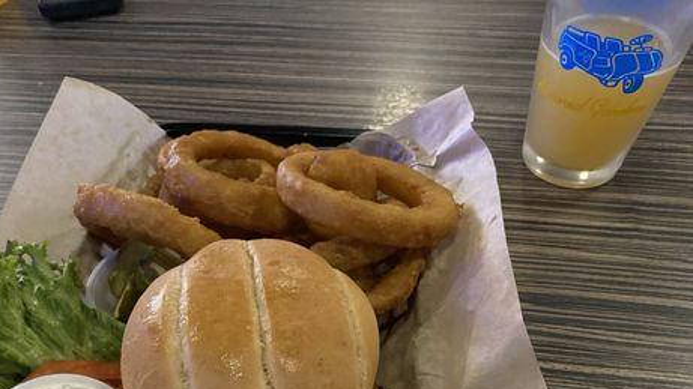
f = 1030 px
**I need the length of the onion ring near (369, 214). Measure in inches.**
around 3.4 in

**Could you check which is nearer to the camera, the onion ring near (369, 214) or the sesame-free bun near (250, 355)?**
the sesame-free bun

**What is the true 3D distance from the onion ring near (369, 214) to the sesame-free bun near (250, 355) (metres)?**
around 0.113 m

